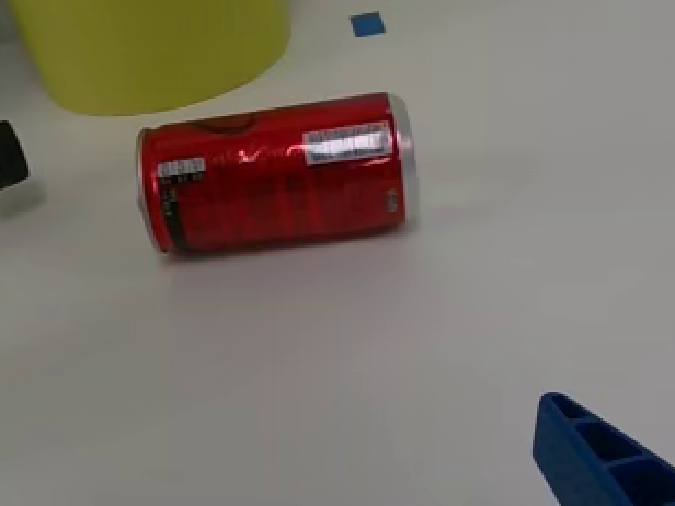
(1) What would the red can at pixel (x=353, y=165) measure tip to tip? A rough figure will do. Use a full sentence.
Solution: The maximum extent of the red can at pixel (x=353, y=165) is roughly 10cm.
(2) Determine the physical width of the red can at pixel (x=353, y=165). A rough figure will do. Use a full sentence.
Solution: The real width of the red can at pixel (x=353, y=165) is roughly 5cm.
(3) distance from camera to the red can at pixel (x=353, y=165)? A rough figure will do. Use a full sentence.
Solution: From where the picture was taken, the red can at pixel (x=353, y=165) is about 32cm away.
